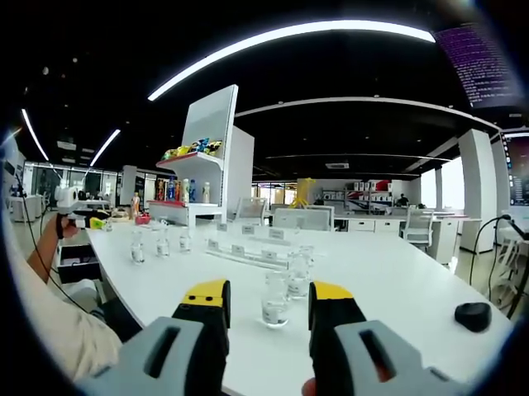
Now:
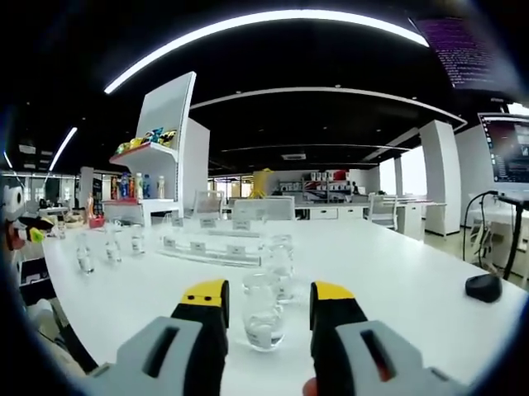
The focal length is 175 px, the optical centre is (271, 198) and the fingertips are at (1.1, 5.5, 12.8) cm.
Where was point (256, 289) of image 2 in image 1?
[270, 280]
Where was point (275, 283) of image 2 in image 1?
[288, 280]
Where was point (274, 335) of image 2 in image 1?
[279, 316]
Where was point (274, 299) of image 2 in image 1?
[285, 289]
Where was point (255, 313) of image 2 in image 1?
[270, 300]
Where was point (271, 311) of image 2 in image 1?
[282, 299]
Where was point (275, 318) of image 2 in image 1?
[284, 304]
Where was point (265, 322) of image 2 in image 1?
[274, 305]
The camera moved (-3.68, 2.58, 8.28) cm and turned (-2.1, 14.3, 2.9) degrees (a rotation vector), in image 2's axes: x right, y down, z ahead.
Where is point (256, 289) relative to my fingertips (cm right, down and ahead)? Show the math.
In image 1: (270, 280)
Lens distortion: too large to triangulate
Depth ≈ 15.8 cm
Right of the camera ≈ -1.5 cm
Down from the camera ≈ 9.1 cm
From the fingertips = (right, down, depth) − fingertips = (-1.5, 9.1, 15.8) − (1.1, 5.5, 12.8) = (-2.6, 3.6, 3.0) cm
Between the fingers? no
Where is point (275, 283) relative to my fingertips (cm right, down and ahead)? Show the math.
In image 1: (288, 280)
Lens distortion: small
Without the rotation = (288, 280) rotated by (2.1, -14.3, -2.9) degrees = (248, 273)
Shift in x = 248 − 275 = -27 px
Pixels from centre = 248 − 271 = -23 px
Depth = (focal length × move right − pixels from centre × move ahead) ÷ shift = (175 × (-3.68) − (-23) × 8.28) ÷ (-27) = (-644 − (-190.44)) ÷ (-27) = -453.56 ÷ (-27) = 16.8 cm
Right of the camera ≈ 0.4 cm
Down from the camera ≈ 9.0 cm
From the fingertips = (right, down, depth) − fingertips = (0.4, 9.0, 16.8) − (1.1, 5.5, 12.8) = (-0.7, 3.5, 4.0) cm
Between the fingers? no
